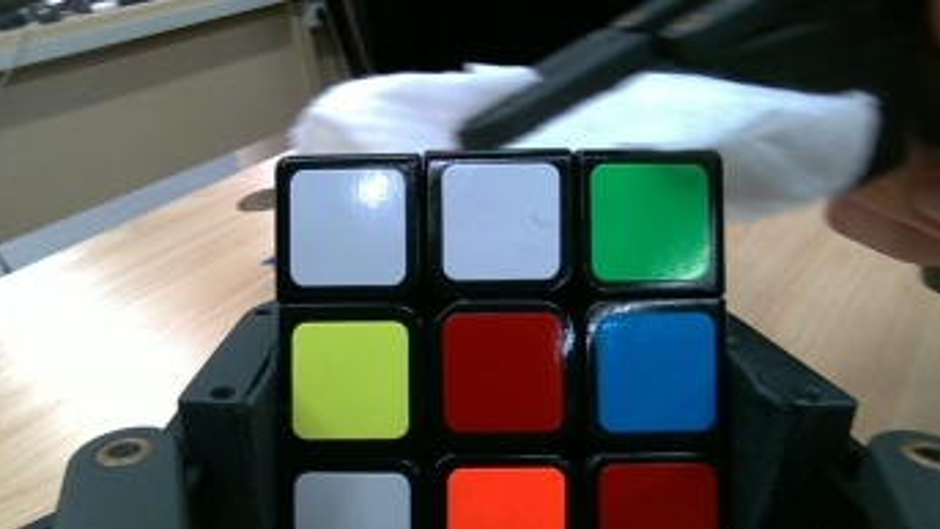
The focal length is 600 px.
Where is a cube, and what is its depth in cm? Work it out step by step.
Pixel: (502, 371)
Endpoints: (278, 374), (724, 374)
Span in the image = 724 - 278 = 446 px
Actual span ≈ 6.2 cm
Depth = focal length × actual span / span in the image = 600 × 6.2 / 446 = 8.3 cm
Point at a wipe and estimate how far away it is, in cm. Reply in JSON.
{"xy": [664, 116], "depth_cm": 11.3}
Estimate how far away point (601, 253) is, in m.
0.082
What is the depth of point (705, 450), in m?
0.081
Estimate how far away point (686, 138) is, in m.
0.112
